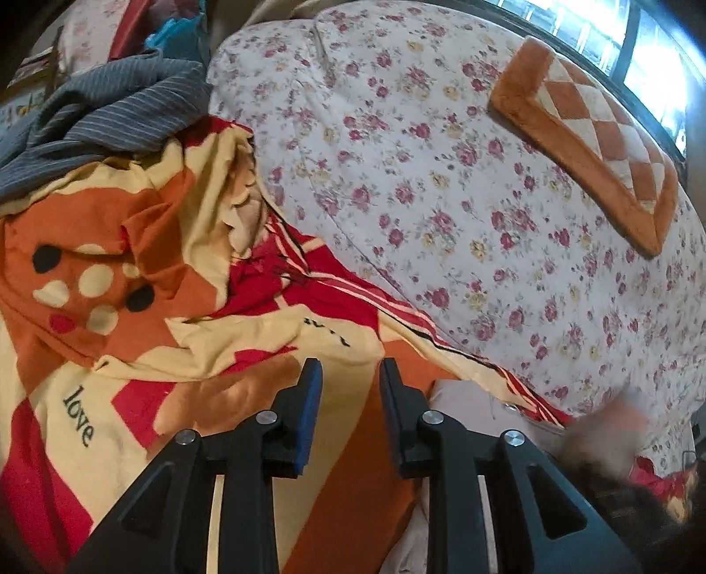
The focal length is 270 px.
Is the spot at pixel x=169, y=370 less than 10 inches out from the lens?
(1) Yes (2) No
1

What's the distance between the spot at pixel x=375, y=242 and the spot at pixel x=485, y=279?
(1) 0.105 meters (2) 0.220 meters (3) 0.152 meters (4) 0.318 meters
3

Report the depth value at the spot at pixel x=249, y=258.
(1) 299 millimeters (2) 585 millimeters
1

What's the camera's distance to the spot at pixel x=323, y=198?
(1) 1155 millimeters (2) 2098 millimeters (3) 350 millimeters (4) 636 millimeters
3

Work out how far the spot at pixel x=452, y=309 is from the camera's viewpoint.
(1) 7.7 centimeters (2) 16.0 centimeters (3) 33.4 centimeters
3

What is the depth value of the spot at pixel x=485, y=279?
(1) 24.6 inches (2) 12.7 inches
2

